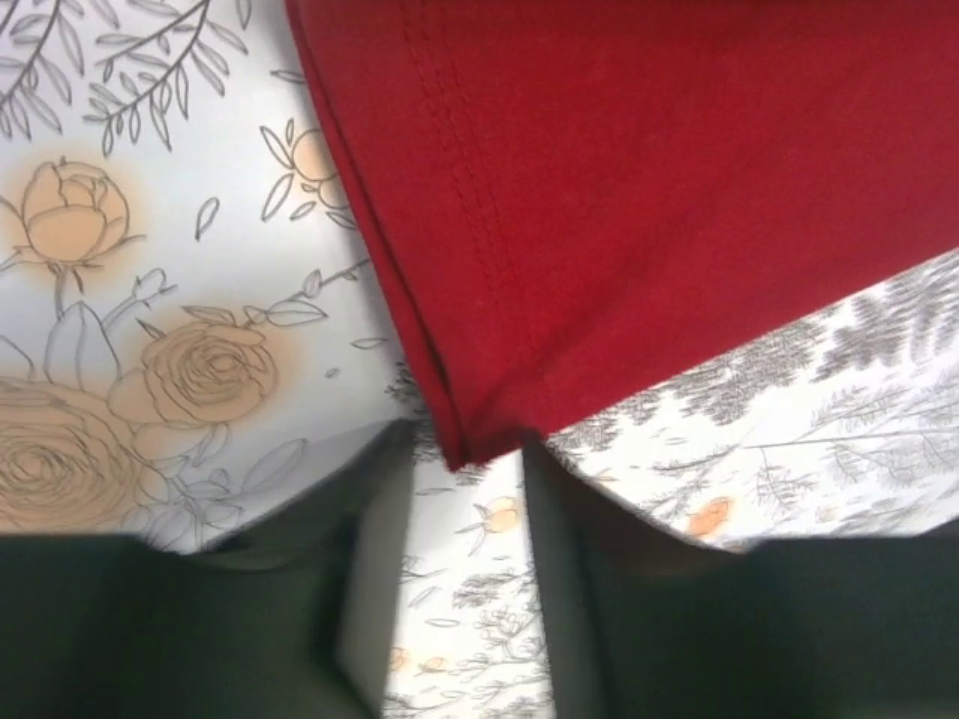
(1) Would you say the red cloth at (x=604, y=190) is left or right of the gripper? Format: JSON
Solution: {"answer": "right"}
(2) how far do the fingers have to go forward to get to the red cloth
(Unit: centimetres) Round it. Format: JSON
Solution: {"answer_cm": 3}
